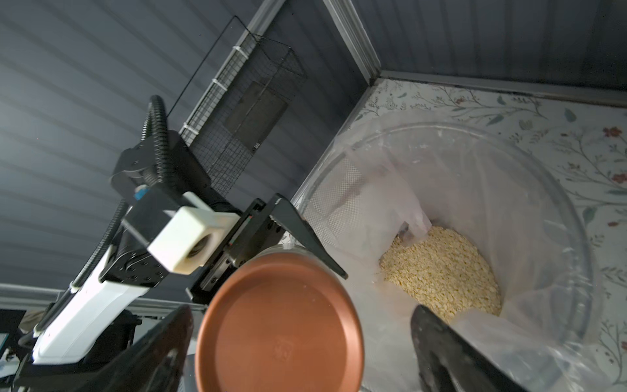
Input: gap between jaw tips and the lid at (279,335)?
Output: Approximately 1.5 centimetres
